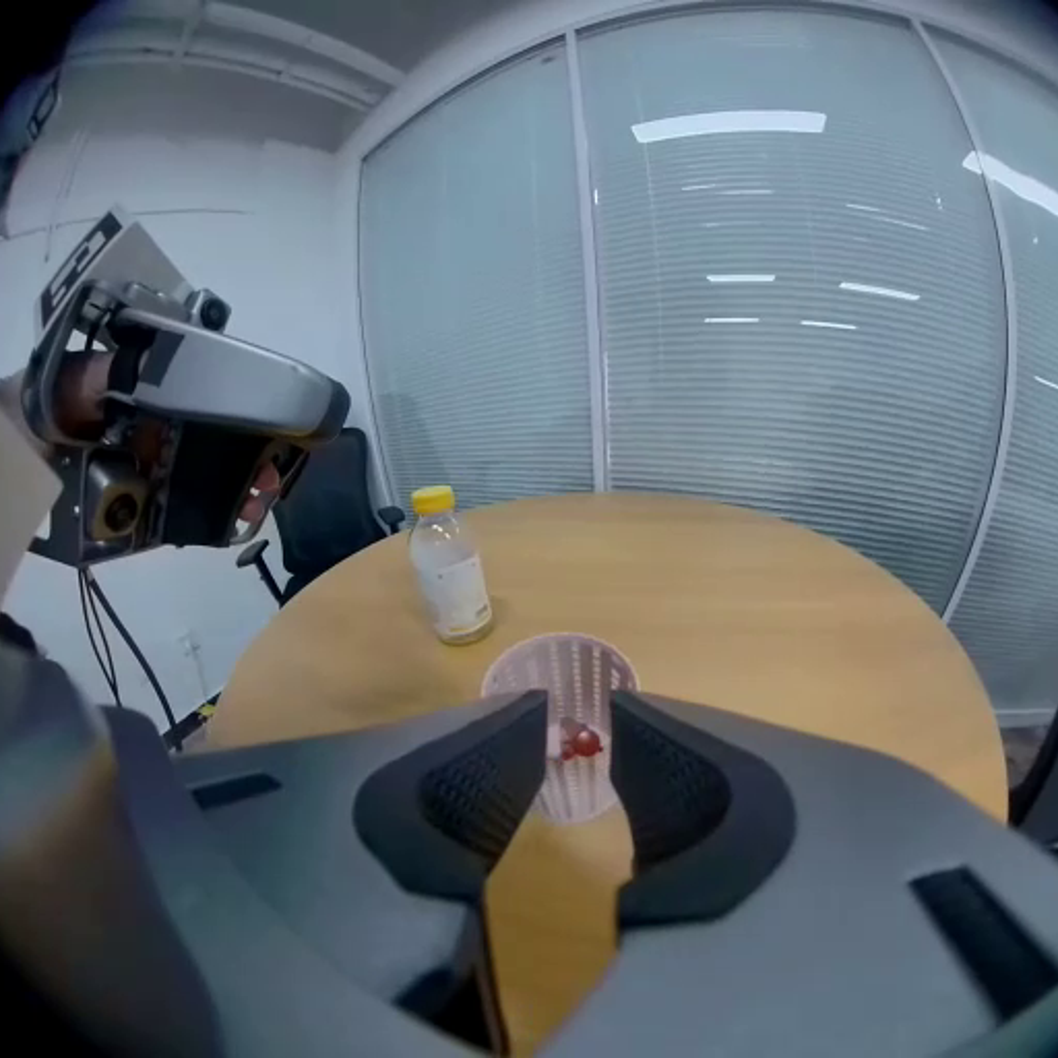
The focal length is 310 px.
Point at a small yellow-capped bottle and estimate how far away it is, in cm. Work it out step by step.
Location: (449, 563)
Opposite edges: (416, 572), (478, 555)
Span in the image = √((478 − 416)² + (572 − 555)²) = 64 px
Real span ≈ 6.6 cm
Distance = focal length × real span / span in the image = 310 × 6.6 / 64 = 32.0 cm
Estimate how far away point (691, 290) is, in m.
0.627
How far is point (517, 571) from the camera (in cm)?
49.3
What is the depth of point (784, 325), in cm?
56.9
